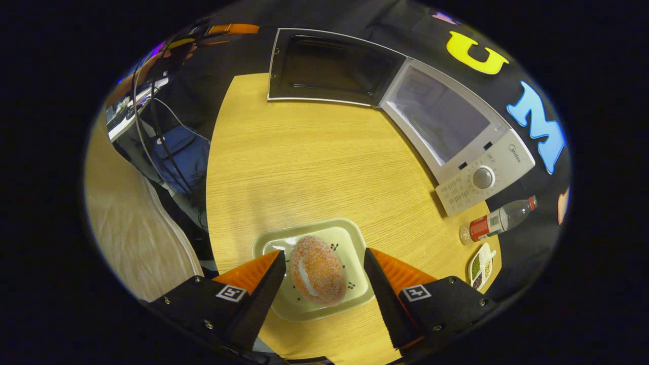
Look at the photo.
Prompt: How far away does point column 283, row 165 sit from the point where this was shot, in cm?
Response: 26.4 centimeters.

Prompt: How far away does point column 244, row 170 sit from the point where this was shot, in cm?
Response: 24.1 centimeters.

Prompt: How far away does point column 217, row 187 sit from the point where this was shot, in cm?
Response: 21.5 centimeters.

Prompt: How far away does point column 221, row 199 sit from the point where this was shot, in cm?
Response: 20.8 centimeters.

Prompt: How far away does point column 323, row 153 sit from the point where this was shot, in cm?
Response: 29.8 centimeters.

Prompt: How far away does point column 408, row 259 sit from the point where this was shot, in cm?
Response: 23.1 centimeters.

